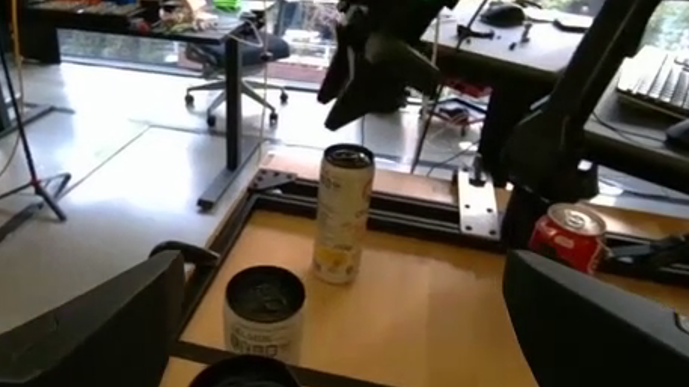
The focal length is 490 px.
The surface at (109, 319) closer than the surface at (447, 185)? Reply YES or NO.
Answer:
YES
Is it more than 7300 mm from the camera to the surface at (125, 59)? Reply YES or NO.
Answer:
NO
Estimate how far from the lens the surface at (222, 375) is. [millimeters] Reply in plain English.
Answer:
It's about 215 mm away.
Kindly provide the distance between the surface at (71, 0) and the surface at (125, 59). [millimeters] Reply in plain English.
Answer:
About 1664 mm apart.
Which one is more in the foreground, the surface at (71, 0) or the surface at (367, 0)? Reply in plain English.
Answer:
The surface at (367, 0), I think.
